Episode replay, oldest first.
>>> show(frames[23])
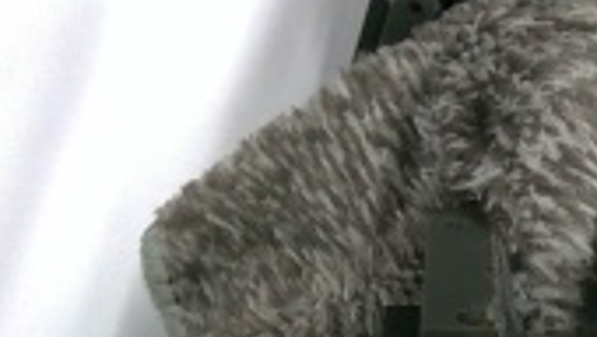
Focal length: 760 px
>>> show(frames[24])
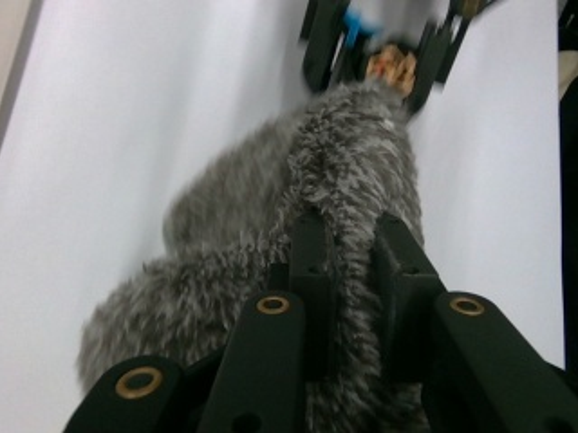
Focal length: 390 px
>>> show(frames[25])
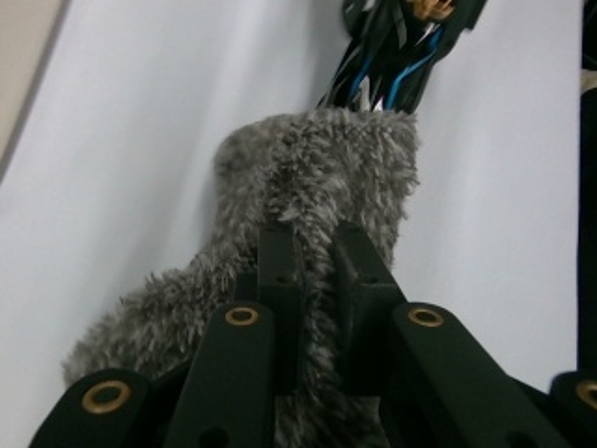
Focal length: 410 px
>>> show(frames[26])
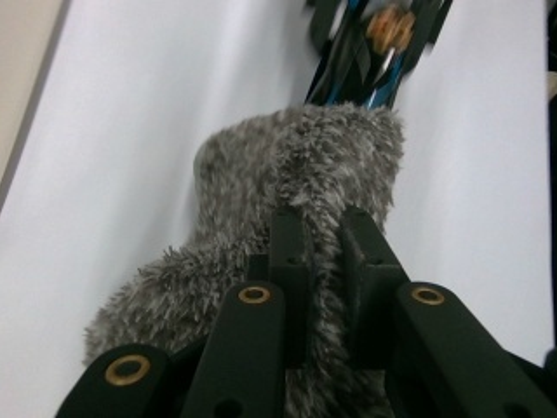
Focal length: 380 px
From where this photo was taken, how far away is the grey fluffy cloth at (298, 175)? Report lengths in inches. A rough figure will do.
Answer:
4
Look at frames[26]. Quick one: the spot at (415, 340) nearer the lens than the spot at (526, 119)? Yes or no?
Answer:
yes
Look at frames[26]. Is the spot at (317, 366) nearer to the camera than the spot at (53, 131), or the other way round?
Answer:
spot at (317, 366)
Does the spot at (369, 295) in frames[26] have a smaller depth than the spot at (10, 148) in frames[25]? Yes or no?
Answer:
yes
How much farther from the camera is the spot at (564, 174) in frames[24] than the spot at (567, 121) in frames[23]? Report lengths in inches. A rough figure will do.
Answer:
7
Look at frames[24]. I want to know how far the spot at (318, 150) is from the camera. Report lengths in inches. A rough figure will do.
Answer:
4
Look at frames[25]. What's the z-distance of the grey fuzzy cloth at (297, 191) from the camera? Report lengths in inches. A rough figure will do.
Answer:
4
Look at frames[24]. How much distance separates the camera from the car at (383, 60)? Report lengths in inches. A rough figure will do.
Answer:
6
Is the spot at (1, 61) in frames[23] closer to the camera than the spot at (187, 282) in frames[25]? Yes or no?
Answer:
no
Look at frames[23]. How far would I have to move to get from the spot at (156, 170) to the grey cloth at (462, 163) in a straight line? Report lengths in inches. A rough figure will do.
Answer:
5
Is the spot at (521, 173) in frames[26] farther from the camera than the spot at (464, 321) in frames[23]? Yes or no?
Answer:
yes
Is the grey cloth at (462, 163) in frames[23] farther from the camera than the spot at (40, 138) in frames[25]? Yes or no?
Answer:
no
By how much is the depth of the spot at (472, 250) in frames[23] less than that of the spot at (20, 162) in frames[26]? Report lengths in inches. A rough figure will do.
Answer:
5
